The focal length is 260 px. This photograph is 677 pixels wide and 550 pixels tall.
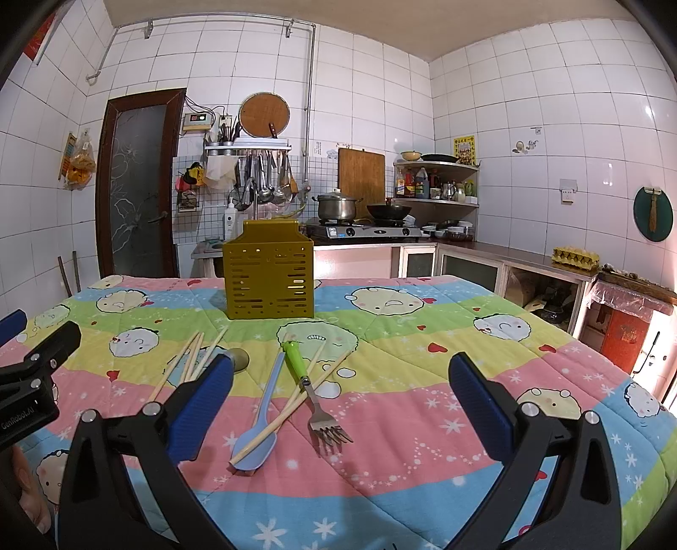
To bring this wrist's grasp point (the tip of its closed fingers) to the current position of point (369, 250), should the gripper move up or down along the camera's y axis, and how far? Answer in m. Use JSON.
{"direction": "up", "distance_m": 0.202}

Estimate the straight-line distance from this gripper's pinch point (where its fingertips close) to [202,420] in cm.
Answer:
7.7

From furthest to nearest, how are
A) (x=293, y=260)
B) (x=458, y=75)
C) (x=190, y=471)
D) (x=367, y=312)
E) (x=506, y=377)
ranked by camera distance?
(x=458, y=75), (x=367, y=312), (x=293, y=260), (x=506, y=377), (x=190, y=471)

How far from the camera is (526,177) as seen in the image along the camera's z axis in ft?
4.885

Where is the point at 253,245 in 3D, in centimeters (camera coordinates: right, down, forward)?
(-13.9, -5.2, 40.2)

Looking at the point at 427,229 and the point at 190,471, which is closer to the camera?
the point at 190,471

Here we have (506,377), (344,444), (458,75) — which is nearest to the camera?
(344,444)

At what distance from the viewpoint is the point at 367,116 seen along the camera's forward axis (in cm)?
190.1

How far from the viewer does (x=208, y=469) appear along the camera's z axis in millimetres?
137

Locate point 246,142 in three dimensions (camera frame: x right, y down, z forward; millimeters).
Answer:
(-624, -907, 1507)

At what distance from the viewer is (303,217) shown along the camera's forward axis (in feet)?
6.006

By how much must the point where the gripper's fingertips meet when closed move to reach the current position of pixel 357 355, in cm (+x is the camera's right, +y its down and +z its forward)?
(2.1, 6.3, 19.5)

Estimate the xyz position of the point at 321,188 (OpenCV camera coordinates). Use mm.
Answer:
(-135, -671, 1881)

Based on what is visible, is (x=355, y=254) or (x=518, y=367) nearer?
(x=518, y=367)

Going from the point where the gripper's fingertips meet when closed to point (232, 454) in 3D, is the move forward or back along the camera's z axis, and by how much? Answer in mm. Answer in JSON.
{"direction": "forward", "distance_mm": 22}

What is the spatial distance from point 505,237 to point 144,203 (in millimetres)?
2684

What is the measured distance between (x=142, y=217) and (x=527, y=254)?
266.3cm

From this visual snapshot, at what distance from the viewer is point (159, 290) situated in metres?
0.519

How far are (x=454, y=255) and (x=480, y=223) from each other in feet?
2.151

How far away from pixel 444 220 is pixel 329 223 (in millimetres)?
1262

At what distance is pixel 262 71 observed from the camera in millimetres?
1438

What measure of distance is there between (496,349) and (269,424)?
29.5 cm

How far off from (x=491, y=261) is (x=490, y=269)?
0.165ft

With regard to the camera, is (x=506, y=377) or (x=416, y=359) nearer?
(x=506, y=377)

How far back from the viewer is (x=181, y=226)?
1.501m

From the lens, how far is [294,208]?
178.7 centimetres

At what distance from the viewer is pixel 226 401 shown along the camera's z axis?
221 mm
